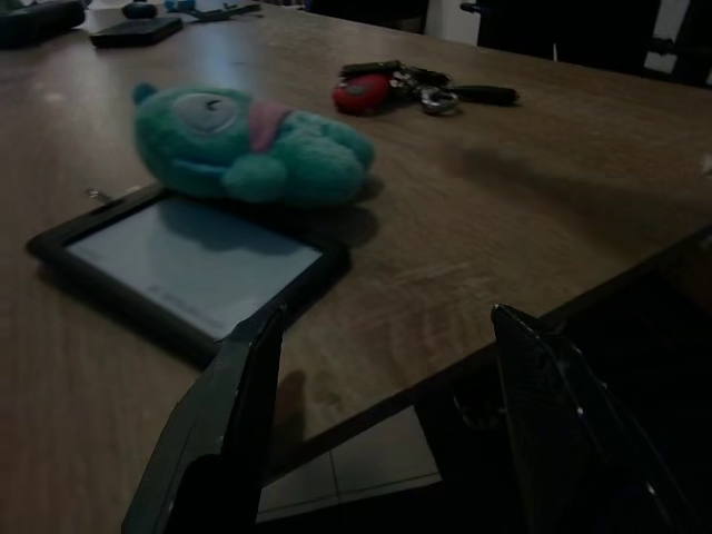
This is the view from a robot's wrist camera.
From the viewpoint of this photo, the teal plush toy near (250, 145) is 17.6 centimeters away.
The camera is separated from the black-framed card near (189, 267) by 15.9 centimeters.
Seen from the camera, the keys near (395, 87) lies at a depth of 33.0 centimeters.
